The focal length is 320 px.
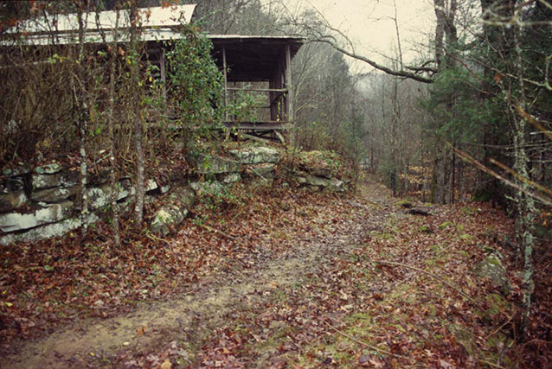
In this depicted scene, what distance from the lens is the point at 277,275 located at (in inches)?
262

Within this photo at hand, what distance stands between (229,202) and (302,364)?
5.52 m

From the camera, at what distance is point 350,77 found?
33594mm

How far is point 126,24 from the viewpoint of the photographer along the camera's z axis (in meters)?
6.77

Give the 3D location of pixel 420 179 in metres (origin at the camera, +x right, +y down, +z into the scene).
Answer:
(11.15, -0.40, 24.94)

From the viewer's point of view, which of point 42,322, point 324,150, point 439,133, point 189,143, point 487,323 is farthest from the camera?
point 324,150

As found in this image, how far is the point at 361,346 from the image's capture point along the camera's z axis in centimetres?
447

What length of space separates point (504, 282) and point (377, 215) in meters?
6.17

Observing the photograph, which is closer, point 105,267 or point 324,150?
point 105,267

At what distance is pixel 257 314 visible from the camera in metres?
5.26

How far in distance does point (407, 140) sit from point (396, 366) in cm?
2567

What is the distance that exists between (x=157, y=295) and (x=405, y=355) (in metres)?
3.90

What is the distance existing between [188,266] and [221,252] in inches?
38.8

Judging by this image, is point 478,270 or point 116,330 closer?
point 116,330

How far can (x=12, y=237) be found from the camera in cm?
547

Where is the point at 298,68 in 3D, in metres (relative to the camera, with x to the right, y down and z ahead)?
(1.73, -8.73, 24.27)

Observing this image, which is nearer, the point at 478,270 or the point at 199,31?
the point at 478,270

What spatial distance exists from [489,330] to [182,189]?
23.4 ft

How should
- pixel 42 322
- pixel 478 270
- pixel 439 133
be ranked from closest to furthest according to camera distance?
pixel 42 322 < pixel 478 270 < pixel 439 133

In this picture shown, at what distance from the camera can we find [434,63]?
52.3 ft

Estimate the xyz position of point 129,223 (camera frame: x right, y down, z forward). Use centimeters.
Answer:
(-314, 83, 689)

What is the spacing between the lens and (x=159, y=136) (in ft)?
29.1

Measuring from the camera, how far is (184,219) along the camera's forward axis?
7.94 m
